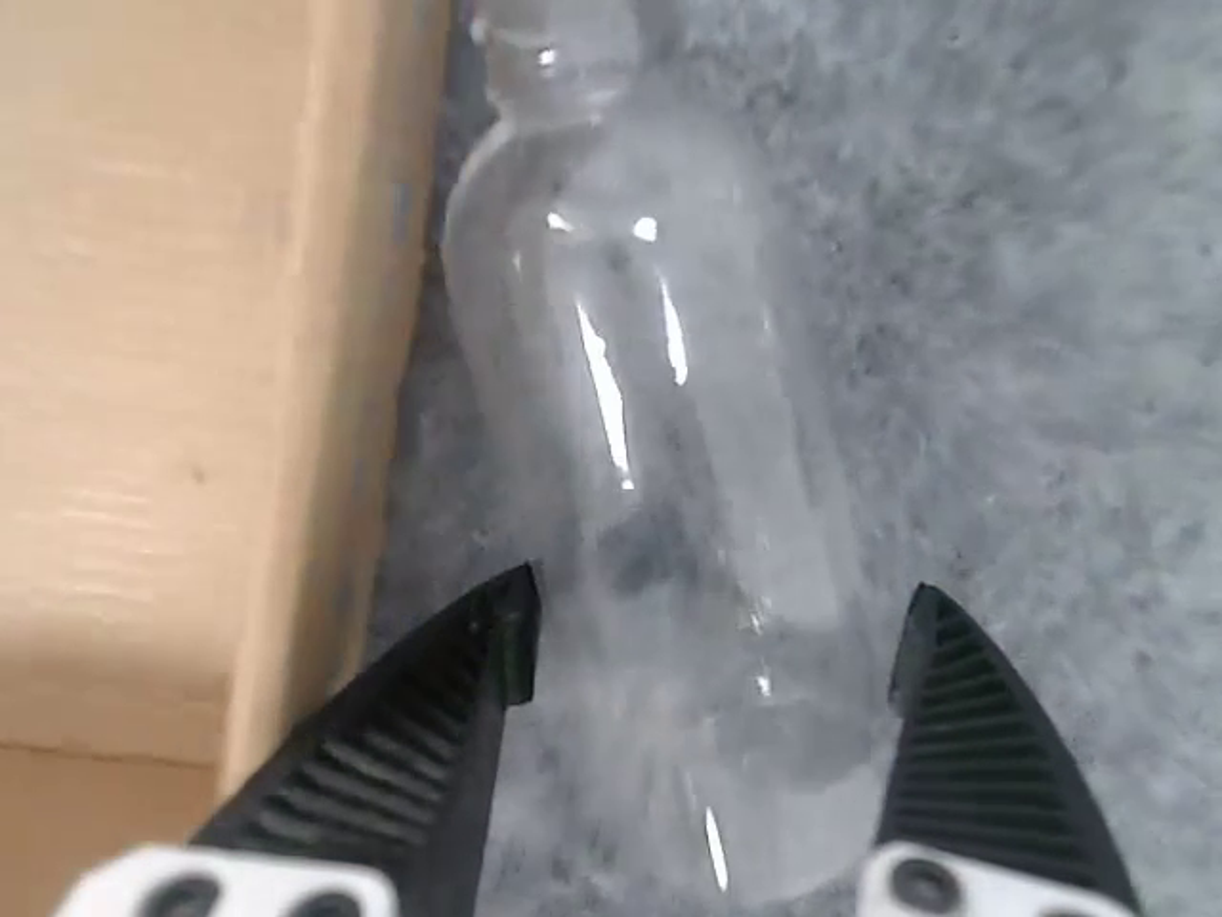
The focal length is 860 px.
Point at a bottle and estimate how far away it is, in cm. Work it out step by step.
Position in the image: (711, 677)
Opposite edges: (505, 477), (817, 410)
Size in the image = sqrt((817 - 505)^2 + (477 - 410)^2) = 319 px
Real size ≈ 5.0 cm
Depth = focal length * real size / size in the image = 860 * 5.0 / 319 = 13.5 cm
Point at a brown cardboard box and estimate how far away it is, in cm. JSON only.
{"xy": [214, 163], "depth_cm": 11.8}
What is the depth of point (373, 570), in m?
0.128
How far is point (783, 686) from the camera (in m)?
0.144
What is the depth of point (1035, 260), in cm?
13.3
